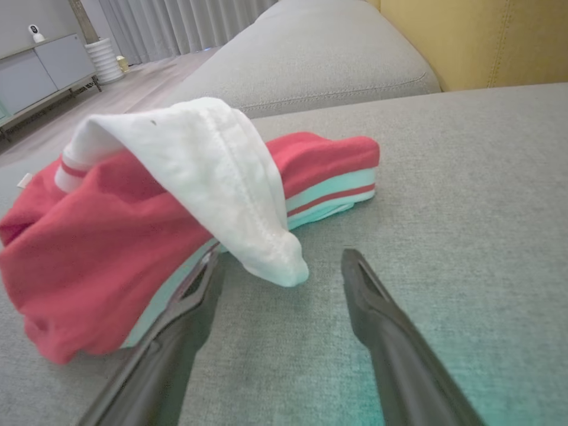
Operator: If you measured from the camera, how much farther would the point at (71, 74) be than the point at (318, 143)?
Robot: 90.1 inches
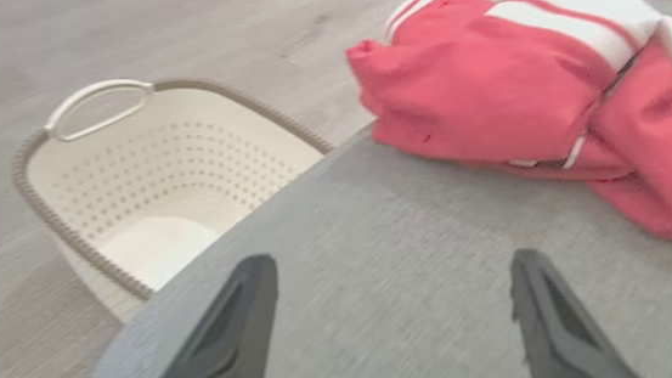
Operator: If you measured from the camera, how much farther would the point at (24, 227) be than the garment at (497, 89)?
Robot: 18.5 inches
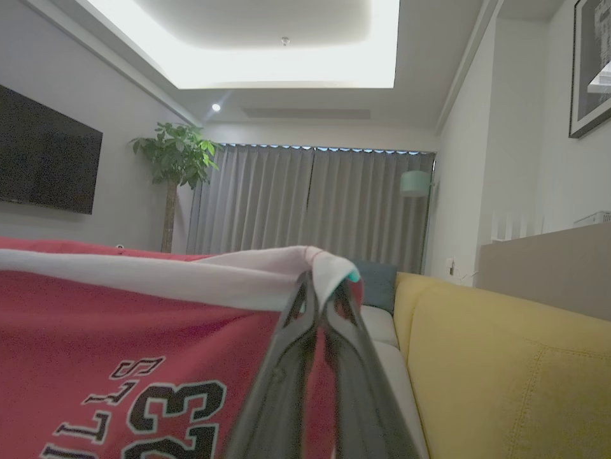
Operator: If you measured from the camera, how much farther would the point at (36, 115) be than the yellow cushion at (515, 376)?
Robot: 74.5 inches
